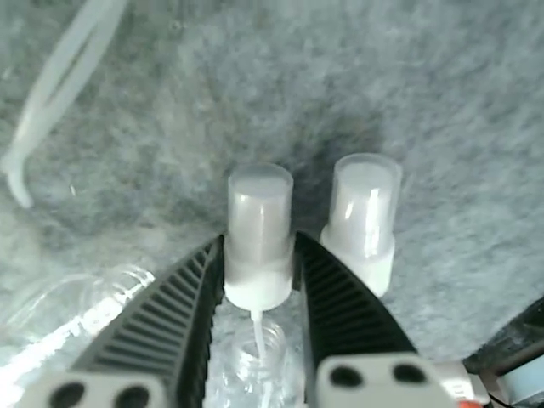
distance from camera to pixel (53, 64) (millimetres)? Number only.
83
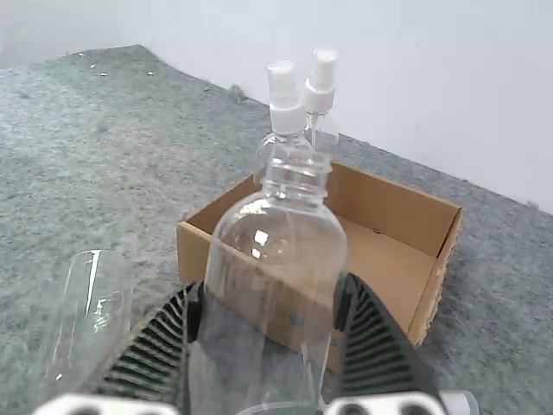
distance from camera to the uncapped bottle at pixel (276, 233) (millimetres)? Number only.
118
